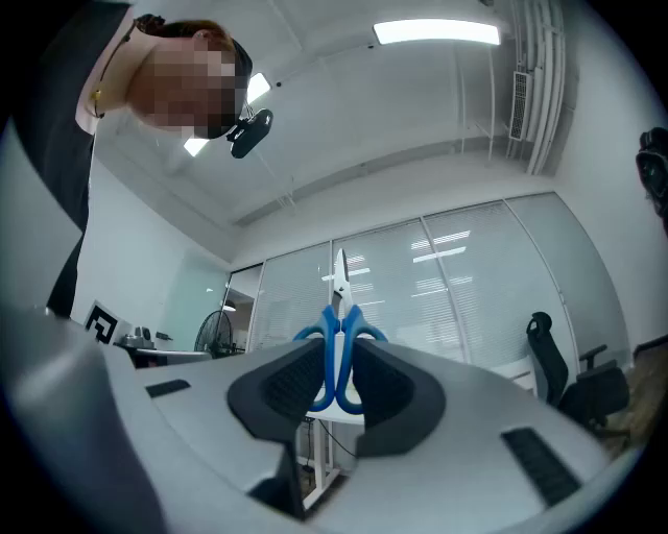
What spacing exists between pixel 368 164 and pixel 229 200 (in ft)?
8.184

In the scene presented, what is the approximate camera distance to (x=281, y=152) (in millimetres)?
1852

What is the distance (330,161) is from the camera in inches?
79.01

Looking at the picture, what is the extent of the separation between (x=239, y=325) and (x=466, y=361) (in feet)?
9.078

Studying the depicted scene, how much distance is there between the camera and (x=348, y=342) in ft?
0.356

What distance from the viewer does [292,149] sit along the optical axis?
1.836 m

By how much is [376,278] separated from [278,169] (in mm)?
2092

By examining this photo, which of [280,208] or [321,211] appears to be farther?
[280,208]

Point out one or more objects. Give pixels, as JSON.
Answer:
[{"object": "scissors", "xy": [336, 338]}]

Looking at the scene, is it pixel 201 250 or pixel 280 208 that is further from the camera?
pixel 280 208

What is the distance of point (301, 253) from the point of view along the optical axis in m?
1.979

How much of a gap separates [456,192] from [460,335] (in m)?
1.558

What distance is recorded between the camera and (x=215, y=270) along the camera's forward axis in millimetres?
2240

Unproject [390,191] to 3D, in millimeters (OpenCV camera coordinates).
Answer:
(672, -960, 1897)

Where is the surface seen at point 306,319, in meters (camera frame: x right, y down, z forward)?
(-0.331, 0.552, 1.517)

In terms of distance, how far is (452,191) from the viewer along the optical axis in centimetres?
153.4

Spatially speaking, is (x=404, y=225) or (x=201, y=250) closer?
(x=404, y=225)

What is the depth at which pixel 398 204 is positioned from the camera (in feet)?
5.722
